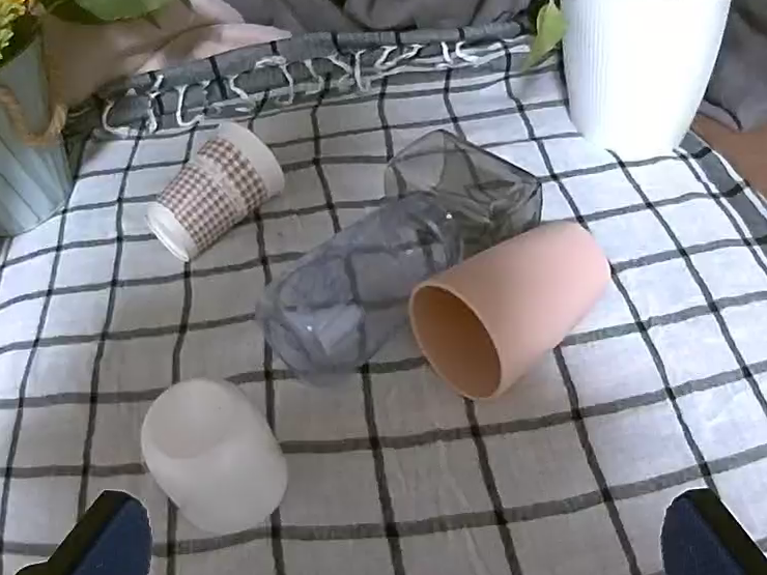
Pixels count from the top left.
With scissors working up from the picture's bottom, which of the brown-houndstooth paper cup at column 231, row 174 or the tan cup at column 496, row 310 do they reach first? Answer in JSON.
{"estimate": "the tan cup"}
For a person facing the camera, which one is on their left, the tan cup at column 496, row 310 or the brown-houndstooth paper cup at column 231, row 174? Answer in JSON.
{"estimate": "the tan cup"}
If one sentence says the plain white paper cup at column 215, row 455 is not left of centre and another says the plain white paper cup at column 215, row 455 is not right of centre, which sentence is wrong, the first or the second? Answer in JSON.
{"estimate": "the first"}
